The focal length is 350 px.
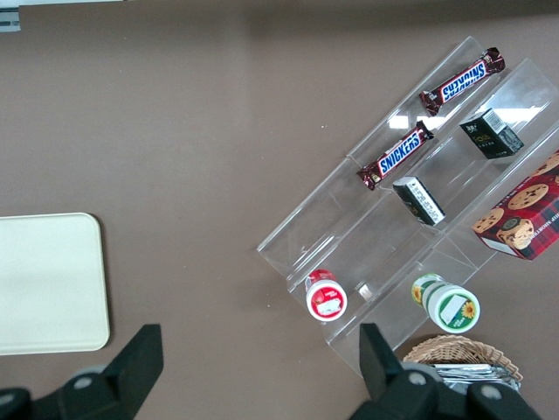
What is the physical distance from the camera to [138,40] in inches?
23.00

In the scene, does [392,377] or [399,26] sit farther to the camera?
[399,26]

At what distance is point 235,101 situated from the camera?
23.43 inches

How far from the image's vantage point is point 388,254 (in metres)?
0.614

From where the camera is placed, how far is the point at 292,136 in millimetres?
602

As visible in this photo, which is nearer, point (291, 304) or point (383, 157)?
point (383, 157)

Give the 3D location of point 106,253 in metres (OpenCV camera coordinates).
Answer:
(-0.312, 0.080, 0.609)

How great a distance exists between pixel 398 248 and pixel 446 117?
0.237 meters

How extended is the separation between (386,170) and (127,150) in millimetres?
432

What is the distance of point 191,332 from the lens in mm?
623

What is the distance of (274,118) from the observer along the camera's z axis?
0.599 metres

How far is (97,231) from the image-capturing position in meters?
0.602

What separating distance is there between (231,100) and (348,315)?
40.7cm

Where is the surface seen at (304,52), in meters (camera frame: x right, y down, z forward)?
(0.033, -0.263, 0.592)

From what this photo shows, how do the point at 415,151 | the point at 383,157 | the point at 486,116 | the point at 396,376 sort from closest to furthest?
the point at 396,376 < the point at 486,116 < the point at 383,157 < the point at 415,151

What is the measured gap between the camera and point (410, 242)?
24.07 inches

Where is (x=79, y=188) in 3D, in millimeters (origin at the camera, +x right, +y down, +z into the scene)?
(-354, -32, 599)

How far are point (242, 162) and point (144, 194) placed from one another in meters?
0.179

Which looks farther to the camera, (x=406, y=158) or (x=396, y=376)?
(x=406, y=158)

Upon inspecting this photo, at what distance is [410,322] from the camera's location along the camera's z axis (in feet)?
1.780

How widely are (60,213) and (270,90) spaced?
0.418 meters

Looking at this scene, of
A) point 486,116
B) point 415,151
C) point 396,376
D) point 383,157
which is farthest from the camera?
point 415,151

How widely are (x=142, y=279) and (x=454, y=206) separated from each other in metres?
0.554
